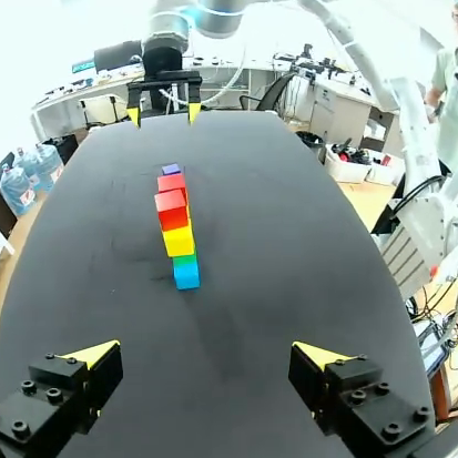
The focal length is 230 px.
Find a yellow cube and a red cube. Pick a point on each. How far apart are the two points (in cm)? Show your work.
Yellow cube: pixel (177, 238), depth ≈ 24.8 cm
Red cube: pixel (170, 204), depth ≈ 23.4 cm
Offset across the image ≈ 3.5 cm
Depth offset = 24.8 − 23.4 = 1.4 cm
Distance = √(offset across the image² + depth offset²) = √(3.5² + 1.4²) = 3.8 cm
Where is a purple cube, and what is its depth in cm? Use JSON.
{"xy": [173, 169], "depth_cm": 43.2}
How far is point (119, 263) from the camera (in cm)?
34.1
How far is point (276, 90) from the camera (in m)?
1.106
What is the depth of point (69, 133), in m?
2.544
